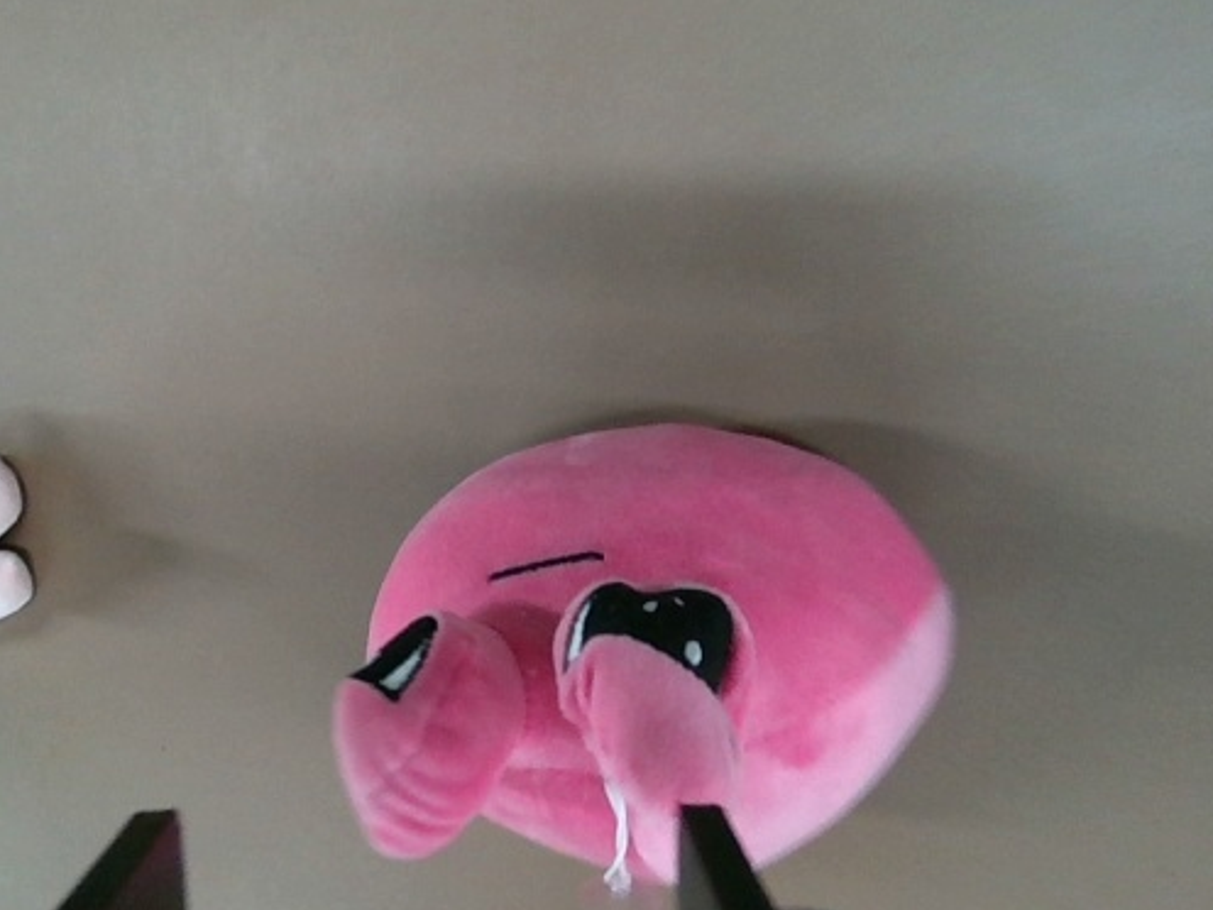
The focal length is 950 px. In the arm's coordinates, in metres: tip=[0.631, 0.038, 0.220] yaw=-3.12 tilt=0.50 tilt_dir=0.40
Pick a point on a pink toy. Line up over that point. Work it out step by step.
Pink toy: at (641, 620)
Where the gripper would land: (569, 674)
Gap right in the image: about 0.013 m
Gap up in the image: about 0.011 m
Image right, in the arm's axes = (cos(yaw), sin(yaw)) = (cos(-3.12), sin(-3.12)) = (-1.000, -0.022)
Image up, in the arm's axes = (-sin(yaw), cos(yaw)) = (0.022, -1.000)
Move = gap right * image right + gap up * image up = 0.013 * (-1.000, -0.022) + 0.011 * (0.022, -1.000) = (-0.013, -0.011) m
Target = tip + move = (0.631, 0.038) + (-0.013, -0.011) = (0.618, 0.027) m
Distance to move = sqrt((-0.013)^2 + (-0.011)^2) = 0.017 m
Lined up to begin with (within 0.02 m)? 0.017 < 0.02, so yes
